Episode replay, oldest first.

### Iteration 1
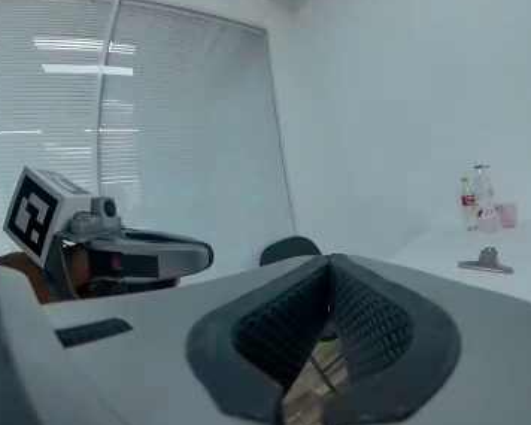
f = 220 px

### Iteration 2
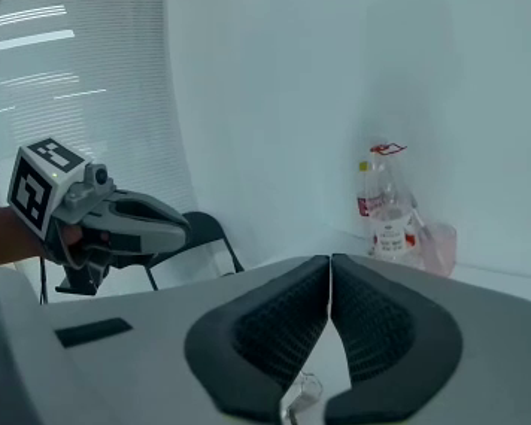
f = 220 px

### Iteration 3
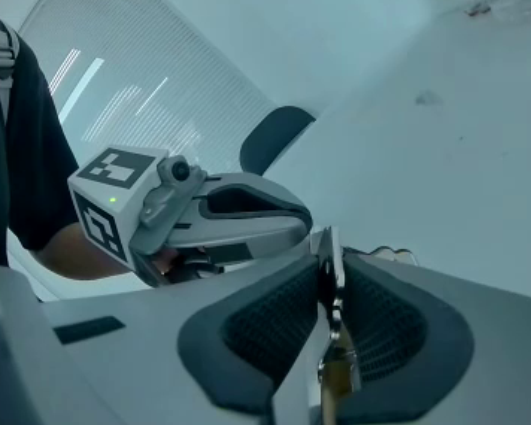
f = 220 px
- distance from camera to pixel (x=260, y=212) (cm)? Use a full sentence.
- Pixel (x=260, y=212) lies at roughly 17 centimetres from the camera.
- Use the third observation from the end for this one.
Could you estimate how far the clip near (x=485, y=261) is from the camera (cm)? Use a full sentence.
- Looking through the camera, the clip near (x=485, y=261) is about 49 centimetres away.
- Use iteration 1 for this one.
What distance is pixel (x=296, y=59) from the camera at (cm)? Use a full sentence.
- Pixel (x=296, y=59) sits 154 centimetres from the camera.
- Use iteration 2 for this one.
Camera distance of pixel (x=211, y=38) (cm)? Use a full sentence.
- Relative to the camera, pixel (x=211, y=38) sits at a depth of 91 centimetres.
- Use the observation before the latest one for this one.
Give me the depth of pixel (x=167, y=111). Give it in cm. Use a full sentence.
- Seen from the camera, pixel (x=167, y=111) lies at a depth of 122 centimetres.
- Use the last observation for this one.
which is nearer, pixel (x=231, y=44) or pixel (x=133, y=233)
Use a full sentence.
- From the camera's viewpoint, the closer of pixel (x=231, y=44) and pixel (x=133, y=233) is pixel (x=133, y=233).
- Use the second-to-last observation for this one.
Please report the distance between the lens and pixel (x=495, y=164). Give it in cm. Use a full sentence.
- The camera is separated from pixel (x=495, y=164) by 25 centimetres.
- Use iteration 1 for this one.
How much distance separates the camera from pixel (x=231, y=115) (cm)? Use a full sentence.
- The depth of pixel (x=231, y=115) is 142 centimetres.
